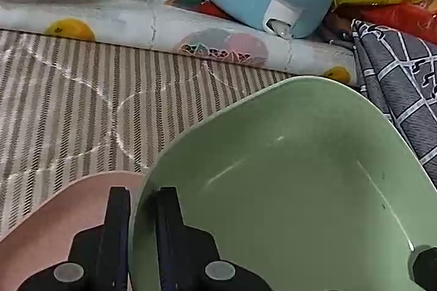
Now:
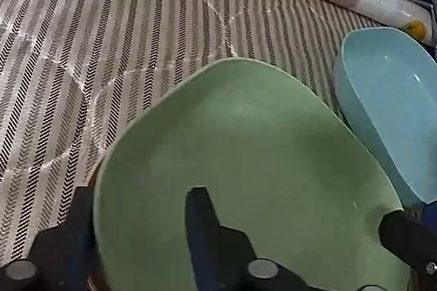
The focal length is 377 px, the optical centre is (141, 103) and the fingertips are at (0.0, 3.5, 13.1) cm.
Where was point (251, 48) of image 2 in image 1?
[138, 134]
